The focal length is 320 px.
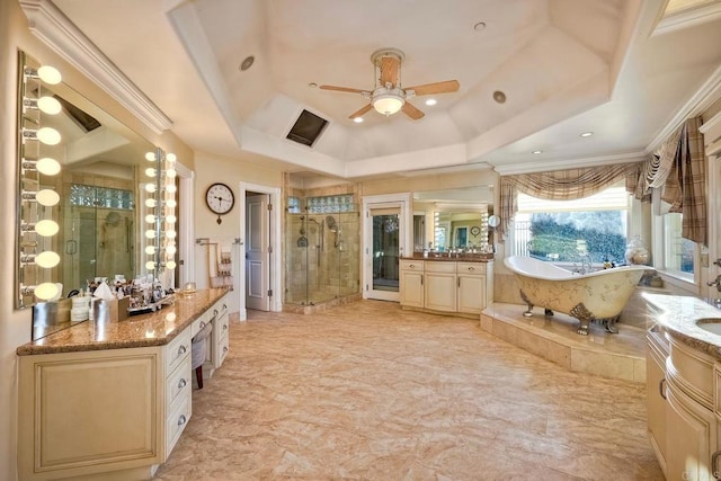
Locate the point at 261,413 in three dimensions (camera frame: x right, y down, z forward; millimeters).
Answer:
(-690, 1215, 2266)

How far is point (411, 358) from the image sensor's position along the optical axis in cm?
329

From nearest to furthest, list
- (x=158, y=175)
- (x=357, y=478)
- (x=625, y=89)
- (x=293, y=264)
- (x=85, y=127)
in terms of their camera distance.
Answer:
(x=357, y=478) < (x=85, y=127) < (x=625, y=89) < (x=158, y=175) < (x=293, y=264)

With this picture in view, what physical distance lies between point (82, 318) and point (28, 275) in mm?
458

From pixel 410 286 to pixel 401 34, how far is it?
3674 millimetres

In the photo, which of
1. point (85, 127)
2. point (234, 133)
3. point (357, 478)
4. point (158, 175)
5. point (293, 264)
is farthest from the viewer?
point (293, 264)

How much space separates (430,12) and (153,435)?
10.8 ft

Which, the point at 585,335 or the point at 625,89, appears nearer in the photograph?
the point at 625,89

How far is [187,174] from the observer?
398 cm

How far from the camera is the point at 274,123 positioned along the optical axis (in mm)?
4379

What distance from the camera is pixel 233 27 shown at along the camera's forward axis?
2.46 metres

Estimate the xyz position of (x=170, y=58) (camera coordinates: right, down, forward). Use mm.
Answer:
(-1241, -1193, 2115)

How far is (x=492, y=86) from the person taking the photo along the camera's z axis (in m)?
3.59

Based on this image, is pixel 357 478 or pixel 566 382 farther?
pixel 566 382

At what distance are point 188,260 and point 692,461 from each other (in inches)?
175

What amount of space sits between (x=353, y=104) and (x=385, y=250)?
2.89 m

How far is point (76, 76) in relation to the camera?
199 cm

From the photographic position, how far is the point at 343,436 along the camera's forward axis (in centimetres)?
201

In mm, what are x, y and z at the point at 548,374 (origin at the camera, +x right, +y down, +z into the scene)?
(1691, 1209, 2918)

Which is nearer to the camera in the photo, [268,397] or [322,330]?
[268,397]

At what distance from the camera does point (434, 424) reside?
2139mm

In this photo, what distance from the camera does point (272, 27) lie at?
9.00ft

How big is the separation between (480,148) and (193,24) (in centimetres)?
358
